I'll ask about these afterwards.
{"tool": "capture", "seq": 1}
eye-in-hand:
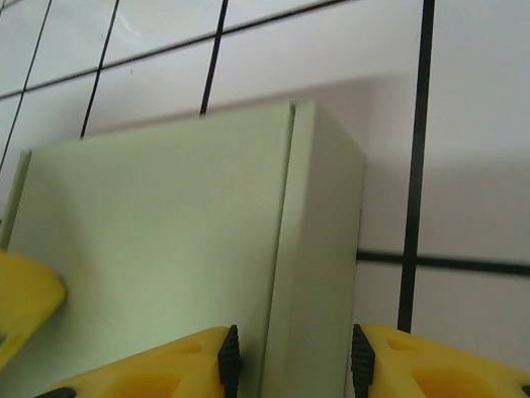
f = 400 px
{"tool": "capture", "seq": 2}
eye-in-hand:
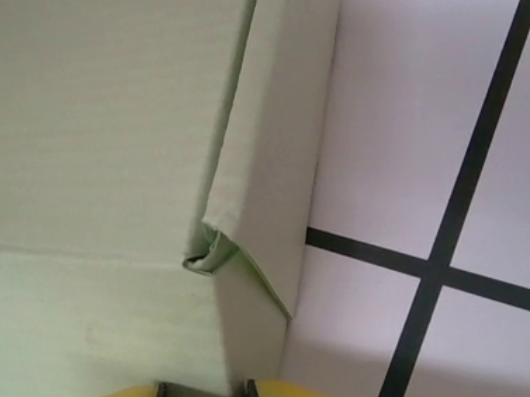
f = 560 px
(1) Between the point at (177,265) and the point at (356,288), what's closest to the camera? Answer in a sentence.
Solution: Of the point at (177,265) and the point at (356,288), the one in front from the camera's view is the point at (177,265).
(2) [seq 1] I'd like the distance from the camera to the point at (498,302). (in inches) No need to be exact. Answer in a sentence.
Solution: Relative to the camera, the point at (498,302) sits at a depth of 4 inches.
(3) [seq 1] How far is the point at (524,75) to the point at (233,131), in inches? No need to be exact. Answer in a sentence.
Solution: A straight line from the point at (524,75) to the point at (233,131) would be 3 inches long.
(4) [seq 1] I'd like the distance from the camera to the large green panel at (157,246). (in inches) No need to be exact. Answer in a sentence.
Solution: Along the camera's viewing axis, the large green panel at (157,246) is 5 inches out.
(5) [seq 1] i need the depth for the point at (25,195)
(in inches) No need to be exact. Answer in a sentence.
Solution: The camera sees the point at (25,195) at a depth of 7 inches.
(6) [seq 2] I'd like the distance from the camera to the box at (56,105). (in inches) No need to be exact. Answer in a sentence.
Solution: The distance from the camera to the box at (56,105) is 4 inches.
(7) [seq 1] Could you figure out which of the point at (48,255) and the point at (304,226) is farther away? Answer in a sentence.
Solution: Of the two, the point at (48,255) and the point at (304,226), the farther is the point at (48,255).
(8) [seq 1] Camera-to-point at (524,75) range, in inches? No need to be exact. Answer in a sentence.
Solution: The range from the camera to the point at (524,75) is 4 inches.
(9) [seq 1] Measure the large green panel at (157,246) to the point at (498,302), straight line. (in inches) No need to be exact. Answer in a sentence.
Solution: A string stretched from the large green panel at (157,246) to the point at (498,302) would measure 4 inches.
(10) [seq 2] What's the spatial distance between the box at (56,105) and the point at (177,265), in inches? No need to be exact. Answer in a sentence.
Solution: The segment joining the box at (56,105) and the point at (177,265) has a length of 2 inches.
